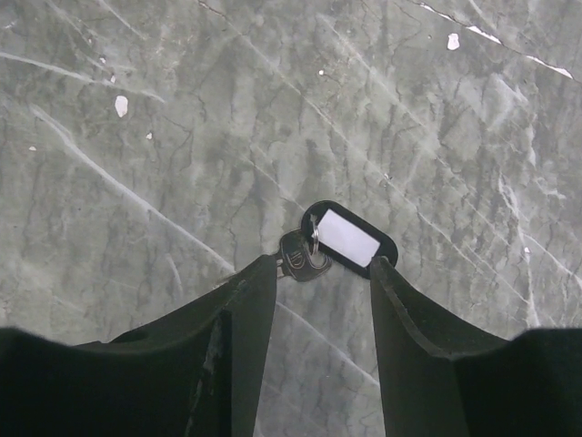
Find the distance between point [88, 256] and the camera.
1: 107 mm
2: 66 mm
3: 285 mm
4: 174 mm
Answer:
4
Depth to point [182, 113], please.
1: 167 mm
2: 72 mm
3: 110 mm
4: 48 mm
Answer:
1
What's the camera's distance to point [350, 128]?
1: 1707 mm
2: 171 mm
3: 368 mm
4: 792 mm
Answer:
2
